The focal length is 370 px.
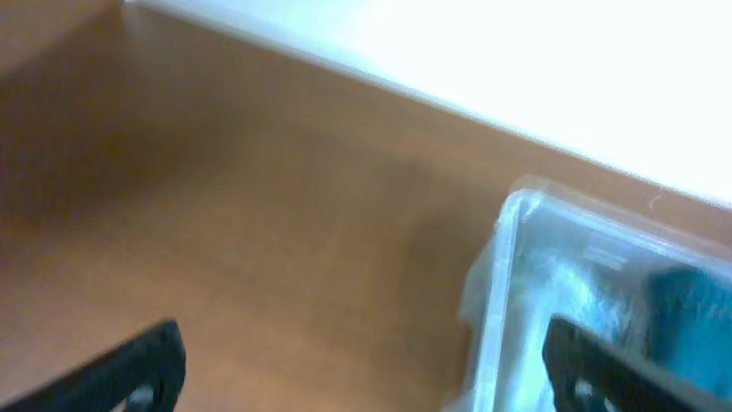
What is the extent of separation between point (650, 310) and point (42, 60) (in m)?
0.826

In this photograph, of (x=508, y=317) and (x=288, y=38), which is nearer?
(x=508, y=317)

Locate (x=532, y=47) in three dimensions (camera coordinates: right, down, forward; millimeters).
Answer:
(233, -226, 522)

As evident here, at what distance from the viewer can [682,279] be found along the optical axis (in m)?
0.373

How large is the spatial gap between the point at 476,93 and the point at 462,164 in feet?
0.483

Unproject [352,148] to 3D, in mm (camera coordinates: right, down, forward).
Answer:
(-21, -83, 524)

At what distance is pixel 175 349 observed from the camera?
91 mm

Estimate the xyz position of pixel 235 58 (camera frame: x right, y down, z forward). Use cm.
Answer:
(-21.0, -23.4, 58.2)

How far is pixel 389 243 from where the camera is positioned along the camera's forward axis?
455 mm

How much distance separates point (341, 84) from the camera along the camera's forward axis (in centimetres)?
58.8

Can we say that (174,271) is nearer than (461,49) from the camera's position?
Yes

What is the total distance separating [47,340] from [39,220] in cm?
13.8

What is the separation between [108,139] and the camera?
469mm

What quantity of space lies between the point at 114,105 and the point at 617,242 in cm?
63.3

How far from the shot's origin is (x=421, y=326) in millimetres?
407

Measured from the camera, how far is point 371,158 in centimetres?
51.9

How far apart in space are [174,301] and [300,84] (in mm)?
359

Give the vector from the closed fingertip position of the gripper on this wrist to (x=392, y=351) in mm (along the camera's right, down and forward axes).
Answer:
(27, 118, 293)

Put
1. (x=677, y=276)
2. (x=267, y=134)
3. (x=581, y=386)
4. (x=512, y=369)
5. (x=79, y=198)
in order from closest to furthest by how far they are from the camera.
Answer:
(x=581, y=386), (x=512, y=369), (x=677, y=276), (x=79, y=198), (x=267, y=134)

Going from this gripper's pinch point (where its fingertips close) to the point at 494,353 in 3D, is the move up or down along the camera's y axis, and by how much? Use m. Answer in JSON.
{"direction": "down", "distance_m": 0.078}

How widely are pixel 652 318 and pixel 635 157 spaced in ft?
1.112

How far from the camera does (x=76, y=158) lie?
449mm

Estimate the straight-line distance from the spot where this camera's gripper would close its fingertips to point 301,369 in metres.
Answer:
0.306

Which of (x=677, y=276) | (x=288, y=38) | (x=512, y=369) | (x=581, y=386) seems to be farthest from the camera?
(x=288, y=38)

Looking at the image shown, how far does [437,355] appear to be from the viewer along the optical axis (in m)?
0.394

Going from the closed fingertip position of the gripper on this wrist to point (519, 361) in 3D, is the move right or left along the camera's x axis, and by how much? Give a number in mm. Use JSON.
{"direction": "right", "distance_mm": 122}
